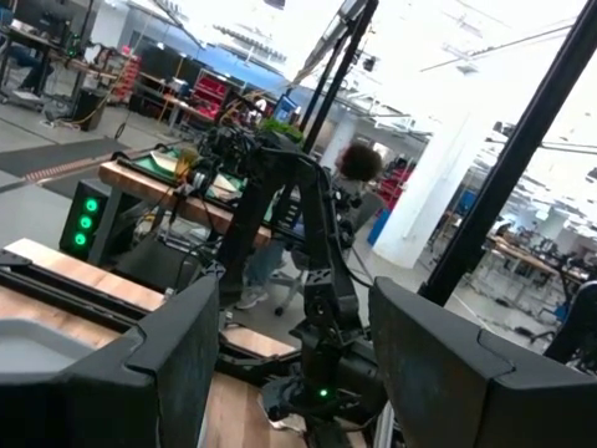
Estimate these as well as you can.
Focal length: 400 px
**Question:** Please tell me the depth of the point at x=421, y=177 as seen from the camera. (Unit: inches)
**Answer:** Roughly 194.8 in.

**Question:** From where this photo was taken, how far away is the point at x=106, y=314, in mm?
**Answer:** The camera is 674 mm from the point at x=106, y=314.

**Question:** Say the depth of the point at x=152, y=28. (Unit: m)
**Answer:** Depth: 5.189 m.

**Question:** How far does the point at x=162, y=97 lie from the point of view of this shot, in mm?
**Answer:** The depth is 5356 mm.

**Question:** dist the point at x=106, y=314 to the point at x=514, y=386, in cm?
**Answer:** Roughly 72.9 cm.

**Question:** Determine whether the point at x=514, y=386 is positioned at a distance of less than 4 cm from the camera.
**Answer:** No.

